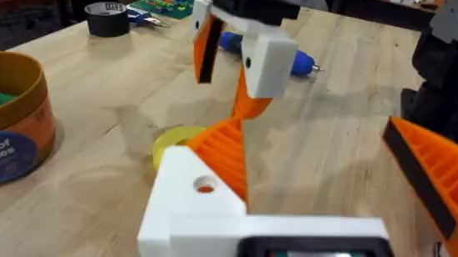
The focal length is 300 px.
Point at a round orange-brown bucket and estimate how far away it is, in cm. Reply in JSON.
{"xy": [17, 124], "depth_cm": 30.0}
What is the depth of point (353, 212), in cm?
34.4
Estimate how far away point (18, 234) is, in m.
0.28
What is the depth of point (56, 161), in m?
0.36
